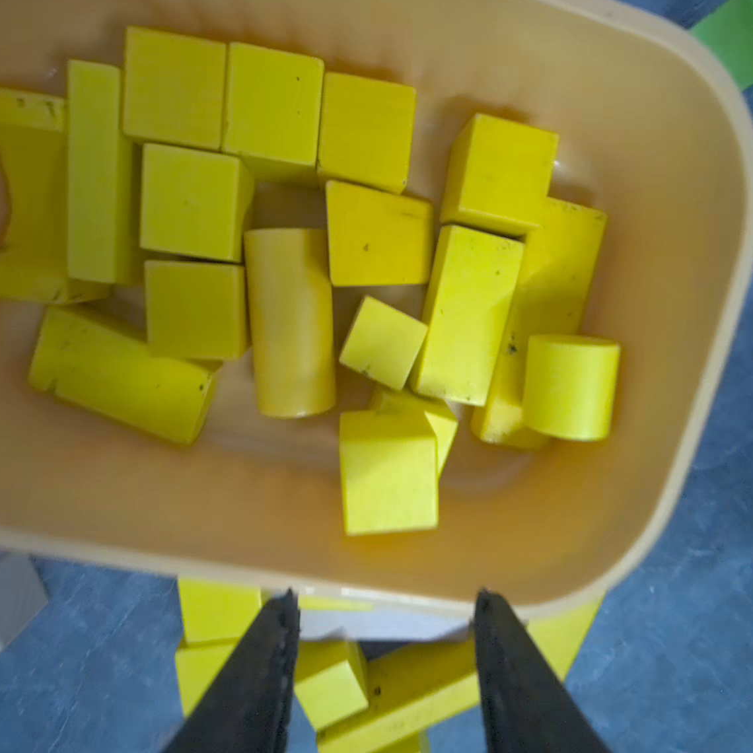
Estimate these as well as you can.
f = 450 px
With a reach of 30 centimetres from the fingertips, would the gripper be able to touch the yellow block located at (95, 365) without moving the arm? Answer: yes
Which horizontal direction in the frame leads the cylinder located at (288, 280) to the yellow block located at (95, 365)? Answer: left
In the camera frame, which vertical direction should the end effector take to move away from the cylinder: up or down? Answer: down
